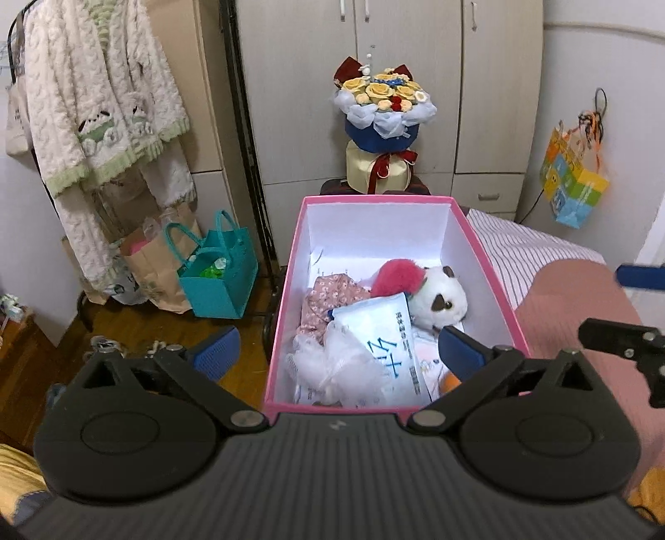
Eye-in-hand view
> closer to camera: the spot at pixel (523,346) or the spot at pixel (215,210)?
The spot at pixel (523,346)
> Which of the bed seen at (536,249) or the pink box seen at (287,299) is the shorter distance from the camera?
The pink box
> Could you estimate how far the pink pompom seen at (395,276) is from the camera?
32.2 centimetres
